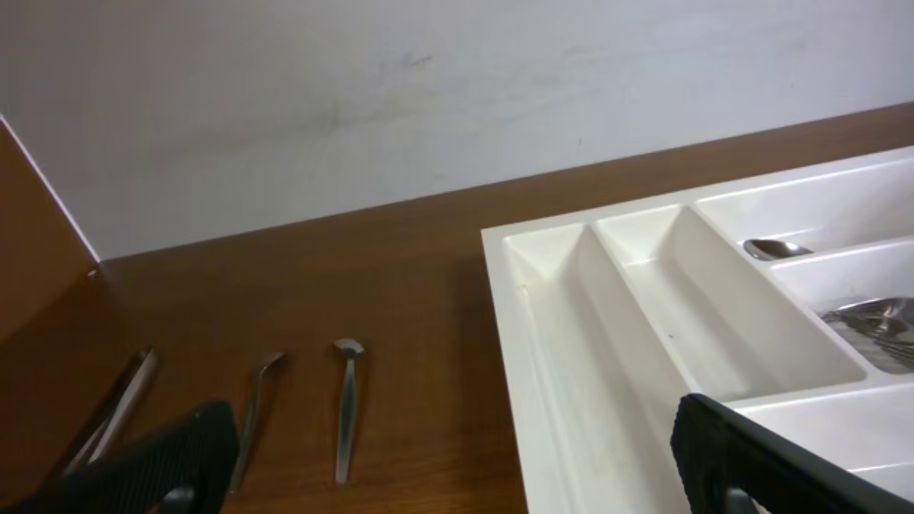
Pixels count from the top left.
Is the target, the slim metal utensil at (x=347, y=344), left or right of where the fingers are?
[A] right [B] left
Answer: [B] left
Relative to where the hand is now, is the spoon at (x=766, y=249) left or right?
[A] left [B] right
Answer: [B] right
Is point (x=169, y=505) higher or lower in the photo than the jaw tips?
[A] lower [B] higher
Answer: [A] lower
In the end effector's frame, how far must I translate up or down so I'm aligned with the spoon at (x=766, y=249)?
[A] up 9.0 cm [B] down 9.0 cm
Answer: [B] down 9.0 cm
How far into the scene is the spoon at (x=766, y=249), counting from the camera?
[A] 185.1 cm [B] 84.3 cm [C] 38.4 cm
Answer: [C] 38.4 cm
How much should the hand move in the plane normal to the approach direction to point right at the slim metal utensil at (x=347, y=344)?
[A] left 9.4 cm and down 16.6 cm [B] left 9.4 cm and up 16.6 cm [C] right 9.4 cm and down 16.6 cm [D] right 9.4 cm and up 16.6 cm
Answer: [A] left 9.4 cm and down 16.6 cm
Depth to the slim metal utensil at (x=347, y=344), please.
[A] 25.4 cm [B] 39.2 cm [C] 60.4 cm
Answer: [B] 39.2 cm
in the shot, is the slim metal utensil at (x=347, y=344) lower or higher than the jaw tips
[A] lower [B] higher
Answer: [B] higher
